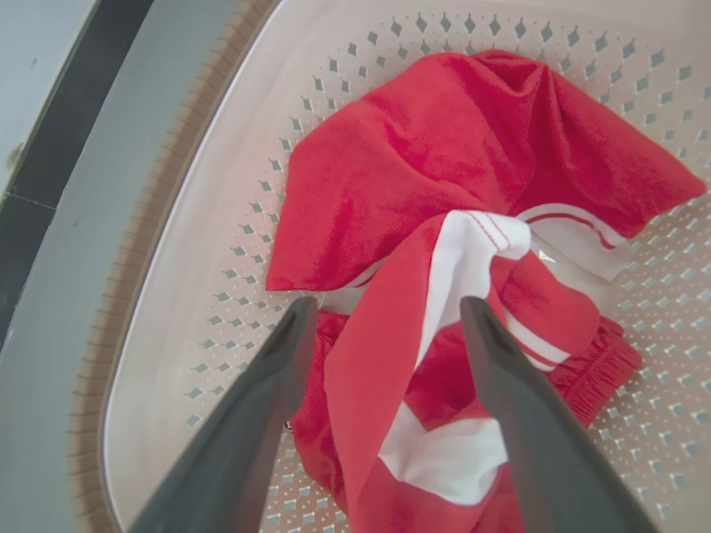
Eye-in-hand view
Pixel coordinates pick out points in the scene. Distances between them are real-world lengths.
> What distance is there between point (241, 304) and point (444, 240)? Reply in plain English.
Somewhere around 11.2 centimetres.
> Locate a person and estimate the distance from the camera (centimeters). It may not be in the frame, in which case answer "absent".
absent
